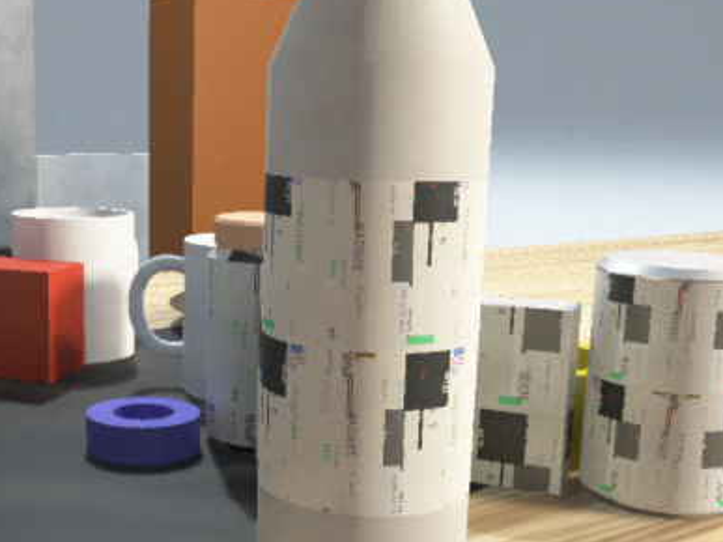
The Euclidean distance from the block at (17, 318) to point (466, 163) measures 40.7 centimeters.
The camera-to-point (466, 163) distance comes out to 35.6 centimeters.
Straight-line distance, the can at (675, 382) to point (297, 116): 22.1 centimeters.
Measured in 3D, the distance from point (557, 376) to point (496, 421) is 3.6 centimeters.
